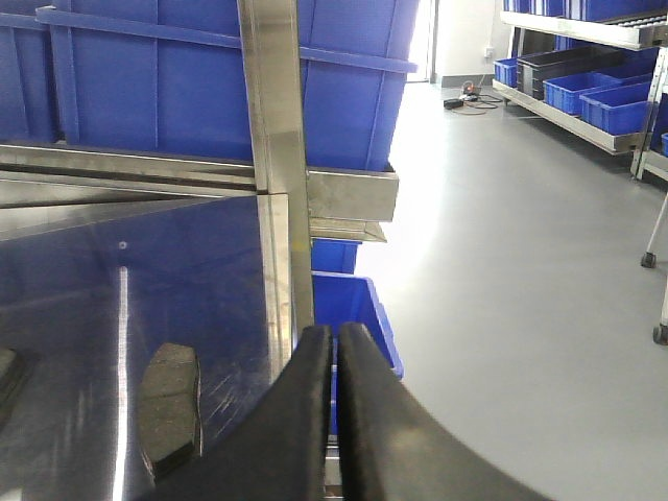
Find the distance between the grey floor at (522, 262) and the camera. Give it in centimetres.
That's 229.2 centimetres.

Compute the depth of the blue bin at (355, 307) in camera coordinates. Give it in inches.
Somewhere near 51.7 inches.

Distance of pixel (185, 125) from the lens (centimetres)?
Depth: 69.7 centimetres.

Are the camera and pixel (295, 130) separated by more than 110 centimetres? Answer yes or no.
no

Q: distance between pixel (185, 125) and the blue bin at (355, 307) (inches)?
It comes to 29.4 inches.

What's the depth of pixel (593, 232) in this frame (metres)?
Pixel (593, 232) sits about 2.549 metres away.

